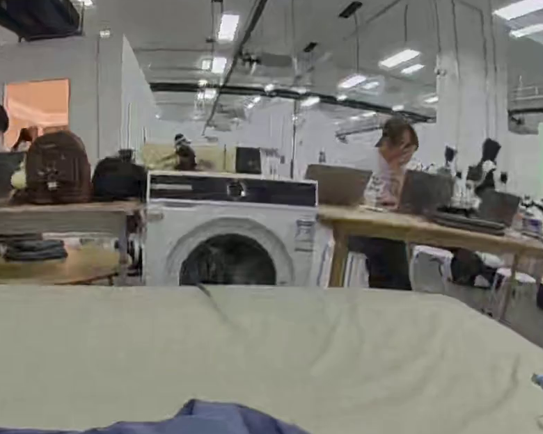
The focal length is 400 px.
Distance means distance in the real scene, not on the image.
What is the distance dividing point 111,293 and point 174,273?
0.52m

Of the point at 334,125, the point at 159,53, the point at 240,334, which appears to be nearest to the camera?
the point at 240,334

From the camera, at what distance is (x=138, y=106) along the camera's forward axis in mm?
6845

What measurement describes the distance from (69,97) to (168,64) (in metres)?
2.81

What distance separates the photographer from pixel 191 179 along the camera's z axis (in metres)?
1.28

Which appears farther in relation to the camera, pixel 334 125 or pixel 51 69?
pixel 334 125

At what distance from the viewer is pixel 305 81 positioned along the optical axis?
337.44 inches

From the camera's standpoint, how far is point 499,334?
818 millimetres

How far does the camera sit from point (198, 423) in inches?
12.11

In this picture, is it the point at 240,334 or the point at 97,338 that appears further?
the point at 240,334

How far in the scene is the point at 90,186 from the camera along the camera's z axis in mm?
1288

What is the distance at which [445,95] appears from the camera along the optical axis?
6.29 metres

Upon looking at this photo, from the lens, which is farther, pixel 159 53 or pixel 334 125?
pixel 334 125

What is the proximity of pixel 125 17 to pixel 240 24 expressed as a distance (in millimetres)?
2197

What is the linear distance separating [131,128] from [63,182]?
18.452 feet

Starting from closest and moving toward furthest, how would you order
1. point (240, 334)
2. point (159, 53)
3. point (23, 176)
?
point (240, 334), point (23, 176), point (159, 53)

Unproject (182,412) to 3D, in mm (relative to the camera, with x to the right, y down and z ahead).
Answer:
(-81, 190, 345)

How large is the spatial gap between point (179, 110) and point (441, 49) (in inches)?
202.37

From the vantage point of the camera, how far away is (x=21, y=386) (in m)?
0.38

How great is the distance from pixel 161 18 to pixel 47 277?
721.5 cm

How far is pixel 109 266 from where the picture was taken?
1.55 metres

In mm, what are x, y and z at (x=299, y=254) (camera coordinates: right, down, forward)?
(99, 126, 1387)

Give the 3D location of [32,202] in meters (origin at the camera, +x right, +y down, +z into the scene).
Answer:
(-0.797, -0.079, 1.180)
